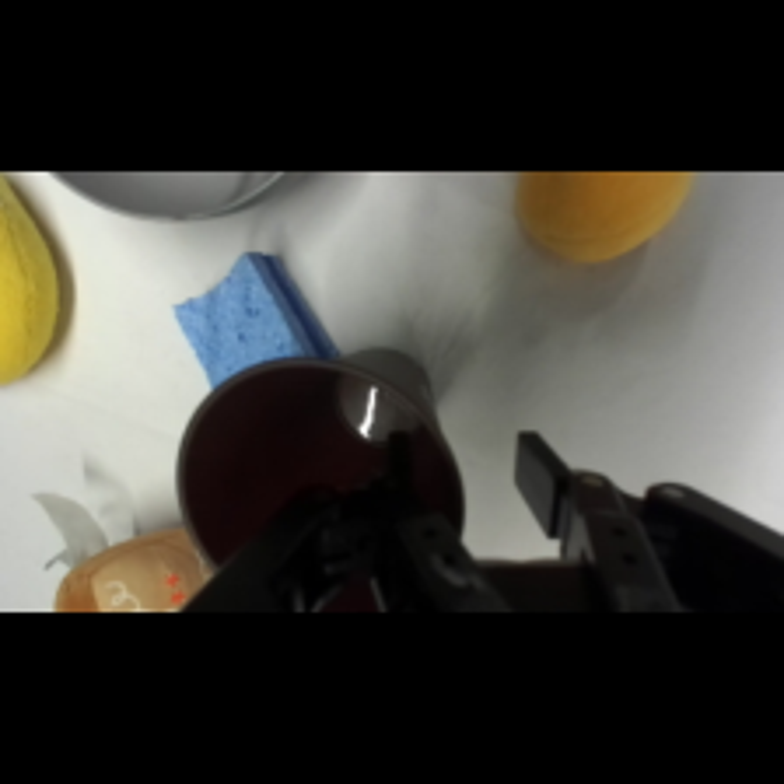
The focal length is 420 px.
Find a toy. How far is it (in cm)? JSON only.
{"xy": [29, 274], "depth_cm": 24.3}
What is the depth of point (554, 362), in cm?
23.4
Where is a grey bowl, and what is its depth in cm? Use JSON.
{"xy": [141, 194], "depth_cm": 21.1}
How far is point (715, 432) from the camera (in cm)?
22.9
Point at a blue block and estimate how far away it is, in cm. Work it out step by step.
Pixel: (257, 313)
Endpoints: (203, 363), (303, 298)
Span in pixels = √((303 − 203)² + (363 − 298)²) = 119 px
Physical span ≈ 6.2 cm
Distance from the camera = focal length × physical span ÷ span in pixels = 420 × 6.2 ÷ 119 = 21.9 cm
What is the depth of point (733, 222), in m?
0.205
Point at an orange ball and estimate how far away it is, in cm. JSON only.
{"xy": [582, 215], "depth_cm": 17.4}
